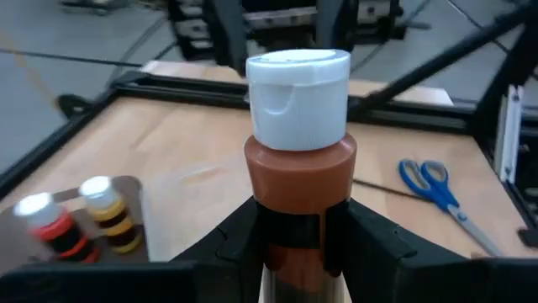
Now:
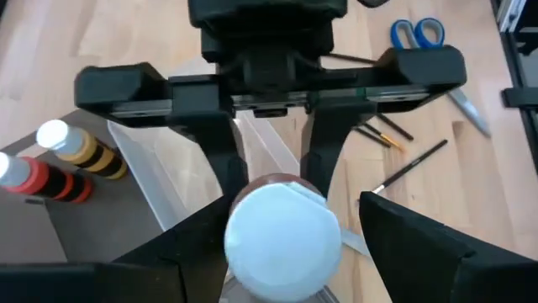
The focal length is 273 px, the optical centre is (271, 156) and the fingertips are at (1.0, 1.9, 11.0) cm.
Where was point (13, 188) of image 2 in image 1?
[33, 227]
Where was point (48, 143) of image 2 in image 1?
[86, 193]
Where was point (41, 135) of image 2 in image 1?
[86, 184]
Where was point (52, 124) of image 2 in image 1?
[98, 179]
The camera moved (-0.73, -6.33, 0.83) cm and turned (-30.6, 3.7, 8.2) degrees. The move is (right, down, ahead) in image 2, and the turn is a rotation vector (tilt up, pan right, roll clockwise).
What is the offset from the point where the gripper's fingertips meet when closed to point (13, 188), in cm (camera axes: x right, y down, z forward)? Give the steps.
Match in image 1: (33, 227)
Lens distortion: small
Corrected for the turn = (33, 227) rotated by (30.6, -3.7, -8.2) degrees = (10, 114)
Shift in y = 114 − 188 = -74 px
Pixels from centre = 114 − 156 = -42 px
Depth = (focal length × move down − pixels from centre × move ahead) ÷ shift = (273 × (-6.33) − (-42) × 0.83) ÷ (-74) = (-1728.09 − (-34.86)) ÷ (-74) = -1693.23 ÷ (-74) = 22.9 cm
Right of the camera ≈ -21.9 cm
Down from the camera ≈ 2.7 cm
Offset = (right, down, depth) − fingertips = (-21.9, 2.7, 22.9) − (1.0, 1.9, 11.0) = (-22.9, 0.8, 11.9) cm
Between the fingers? no
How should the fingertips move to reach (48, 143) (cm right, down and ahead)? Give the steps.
Match in image 1: (86, 193)
Lens distortion: small
Corrected for the turn = (86, 193) rotated by (30.6, -3.7, -8.2) degrees = (46, 71)
Shift in y = 71 − 143 = -72 px
Pixels from centre = 71 − 156 = -85 px
Depth = (focal length × move down − pixels from centre × move ahead) ÷ shift = (273 × (-6.33) − (-85) × 0.83) ÷ (-72) = (-1728.09 − (-70.55)) ÷ (-72) = -1657.54 ÷ (-72) = 23.0 cm
Right of the camera ≈ -19.0 cm
Down from the camera ≈ -1.1 cm
Offset = (right, down, depth) − fingertips = (-19.0, -1.1, 23.0) − (1.0, 1.9, 11.0) = (-20.0, -3.0, 12.0) cm
Between the fingers? no
